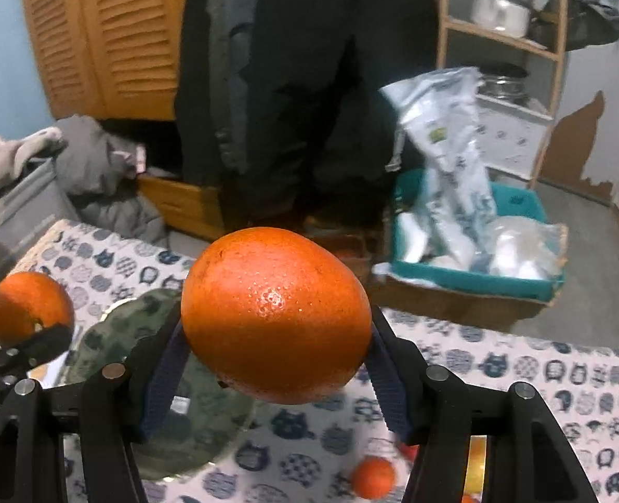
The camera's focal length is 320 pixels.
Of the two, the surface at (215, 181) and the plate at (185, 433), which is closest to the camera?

the plate at (185, 433)

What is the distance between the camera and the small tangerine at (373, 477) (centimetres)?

24.3 cm

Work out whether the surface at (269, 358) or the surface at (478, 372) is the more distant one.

the surface at (478, 372)

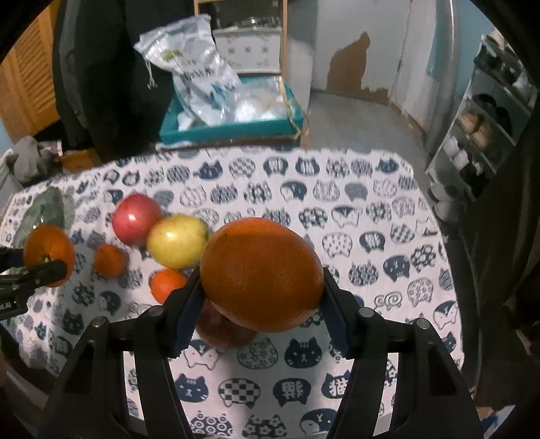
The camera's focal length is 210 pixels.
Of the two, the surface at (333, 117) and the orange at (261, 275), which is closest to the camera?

the orange at (261, 275)

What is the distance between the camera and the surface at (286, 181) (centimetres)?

31.4 cm

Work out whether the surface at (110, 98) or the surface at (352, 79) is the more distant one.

the surface at (352, 79)

